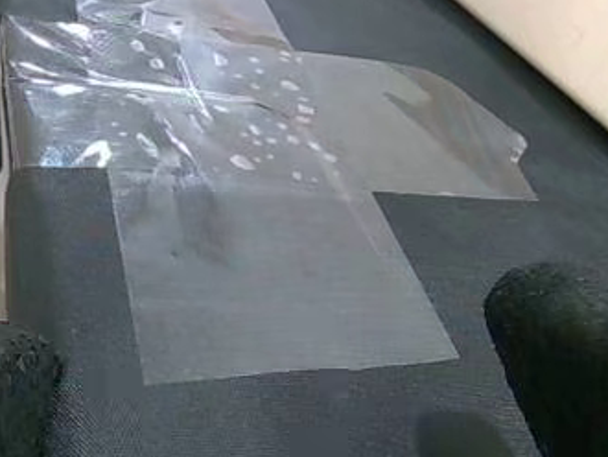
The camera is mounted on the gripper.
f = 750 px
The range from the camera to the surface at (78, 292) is 5 in.
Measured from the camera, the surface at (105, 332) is 5 in away.
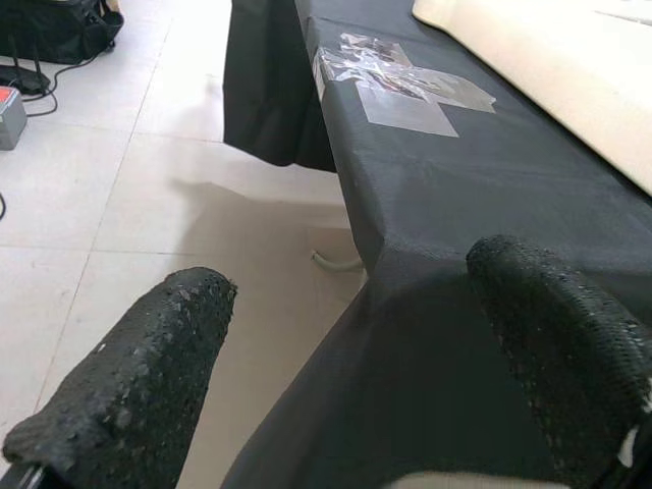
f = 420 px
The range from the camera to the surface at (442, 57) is 14 in.
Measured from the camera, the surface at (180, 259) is 38 in away.
